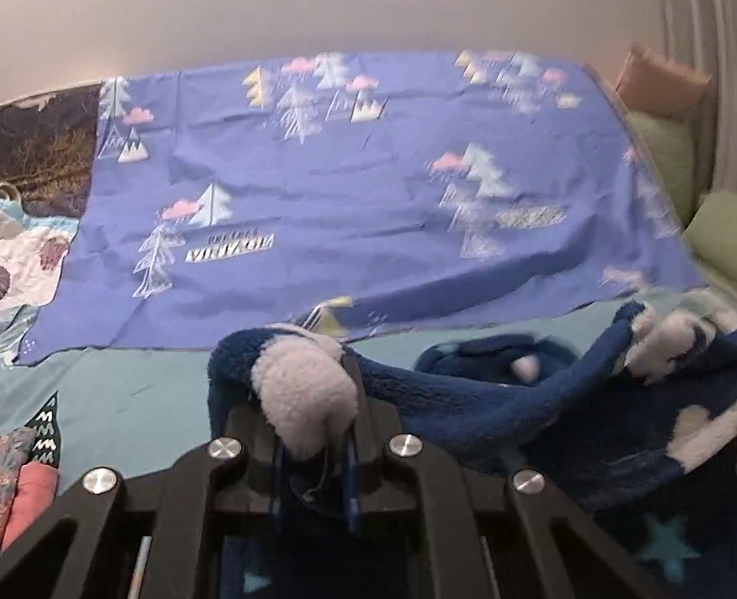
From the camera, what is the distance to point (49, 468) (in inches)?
11.38

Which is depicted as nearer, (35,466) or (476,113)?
(35,466)

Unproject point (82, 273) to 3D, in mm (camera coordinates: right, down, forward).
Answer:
(-555, -43, 649)

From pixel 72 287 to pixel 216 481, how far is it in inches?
30.34

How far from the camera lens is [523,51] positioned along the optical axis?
1.026 metres

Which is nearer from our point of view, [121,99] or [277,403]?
[277,403]

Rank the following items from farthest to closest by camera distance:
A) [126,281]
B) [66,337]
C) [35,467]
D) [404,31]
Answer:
1. [404,31]
2. [126,281]
3. [66,337]
4. [35,467]

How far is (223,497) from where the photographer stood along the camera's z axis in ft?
0.223

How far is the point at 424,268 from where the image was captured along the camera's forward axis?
0.650m

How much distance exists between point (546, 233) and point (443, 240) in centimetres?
23.0

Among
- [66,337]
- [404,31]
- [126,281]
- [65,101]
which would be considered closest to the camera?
[66,337]

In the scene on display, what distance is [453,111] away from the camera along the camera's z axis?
89.2 cm

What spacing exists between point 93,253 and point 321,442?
0.810 m

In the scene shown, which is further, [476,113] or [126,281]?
[476,113]

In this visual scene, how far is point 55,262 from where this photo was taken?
2.132 feet

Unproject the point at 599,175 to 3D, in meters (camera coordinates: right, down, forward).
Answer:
(0.592, -0.292, 0.869)

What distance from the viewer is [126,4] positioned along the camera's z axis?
0.781 metres

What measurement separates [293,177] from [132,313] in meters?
0.416

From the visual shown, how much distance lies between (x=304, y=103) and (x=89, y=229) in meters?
0.576

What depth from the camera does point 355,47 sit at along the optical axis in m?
0.964

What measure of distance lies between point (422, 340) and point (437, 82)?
74.6 centimetres

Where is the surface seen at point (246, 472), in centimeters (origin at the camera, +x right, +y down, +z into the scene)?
(-2.4, 3.6, 7.5)

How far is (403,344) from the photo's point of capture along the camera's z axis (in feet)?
1.626
